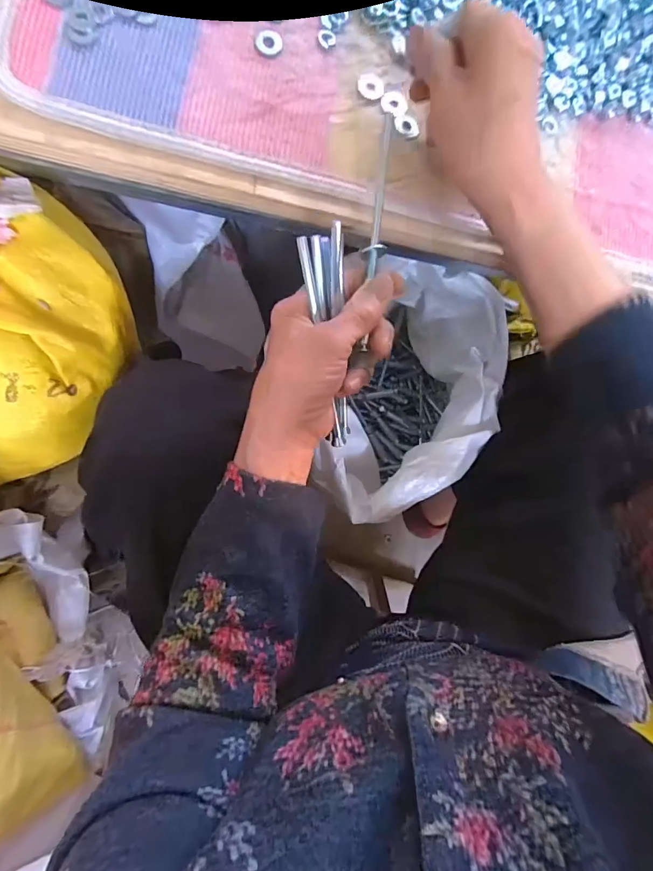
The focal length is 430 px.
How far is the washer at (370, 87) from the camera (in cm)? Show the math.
Opposite edges: (370, 73), (370, 102)
Actual size ≈ 2.2 cm
Apparent size = 102 - 73 = 29 px
Depth = focal length · actual size / apparent size = 430 · 2.2 / 29 = 32.6 cm
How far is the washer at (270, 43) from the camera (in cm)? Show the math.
Opposite edges: (253, 43), (283, 43)
Actual size ≈ 2.1 cm
Apparent size = 283 - 253 = 30 px
Depth = focal length · actual size / apparent size = 430 · 2.1 / 30 = 30.1 cm
